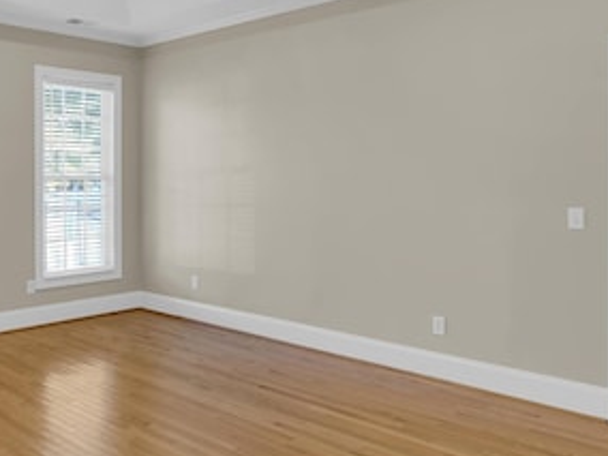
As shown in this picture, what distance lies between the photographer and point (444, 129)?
4.72 metres

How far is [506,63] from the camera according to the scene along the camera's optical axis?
4424 millimetres

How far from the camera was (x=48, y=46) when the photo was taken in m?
5.72

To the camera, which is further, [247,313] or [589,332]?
[247,313]

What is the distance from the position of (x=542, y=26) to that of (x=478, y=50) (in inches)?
16.2

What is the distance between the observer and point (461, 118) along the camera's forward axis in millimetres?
4634

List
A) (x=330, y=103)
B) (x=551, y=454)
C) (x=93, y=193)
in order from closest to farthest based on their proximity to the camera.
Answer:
(x=551, y=454) → (x=330, y=103) → (x=93, y=193)

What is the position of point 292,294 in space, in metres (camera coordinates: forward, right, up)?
(5.60, -0.14, -0.55)

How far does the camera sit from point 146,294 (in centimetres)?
679

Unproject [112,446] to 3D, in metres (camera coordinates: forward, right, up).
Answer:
(3.34, -1.02, -1.14)

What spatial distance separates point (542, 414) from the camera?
425 centimetres

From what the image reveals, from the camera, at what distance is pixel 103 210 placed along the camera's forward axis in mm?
6463

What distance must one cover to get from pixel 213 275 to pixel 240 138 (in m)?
1.36

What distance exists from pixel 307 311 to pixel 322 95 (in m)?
1.80

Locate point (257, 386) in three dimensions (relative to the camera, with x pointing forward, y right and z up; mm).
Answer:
(4477, -343, -1067)

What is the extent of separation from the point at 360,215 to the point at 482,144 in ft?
3.52

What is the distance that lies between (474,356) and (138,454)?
2433 millimetres

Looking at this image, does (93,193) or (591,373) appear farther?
(93,193)

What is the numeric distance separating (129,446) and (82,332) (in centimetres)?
256

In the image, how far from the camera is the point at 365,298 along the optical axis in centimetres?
517

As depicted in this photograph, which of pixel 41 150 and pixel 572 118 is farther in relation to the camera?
pixel 41 150

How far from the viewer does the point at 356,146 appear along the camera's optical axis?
5148 mm

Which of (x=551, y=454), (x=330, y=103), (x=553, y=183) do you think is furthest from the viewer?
(x=330, y=103)
